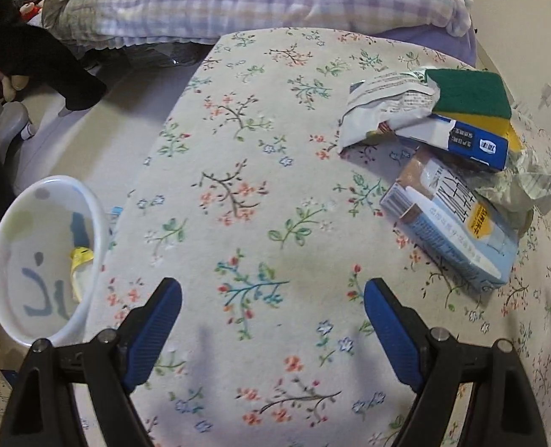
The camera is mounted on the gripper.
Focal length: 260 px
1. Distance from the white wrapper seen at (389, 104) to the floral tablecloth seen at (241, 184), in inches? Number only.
5.1
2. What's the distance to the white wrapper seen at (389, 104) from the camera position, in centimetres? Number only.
16.8
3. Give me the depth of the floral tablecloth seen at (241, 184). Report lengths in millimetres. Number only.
191
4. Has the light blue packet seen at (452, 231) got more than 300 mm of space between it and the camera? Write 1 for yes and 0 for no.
0
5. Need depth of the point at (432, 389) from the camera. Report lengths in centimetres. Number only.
4.9
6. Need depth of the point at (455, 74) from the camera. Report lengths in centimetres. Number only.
17.4
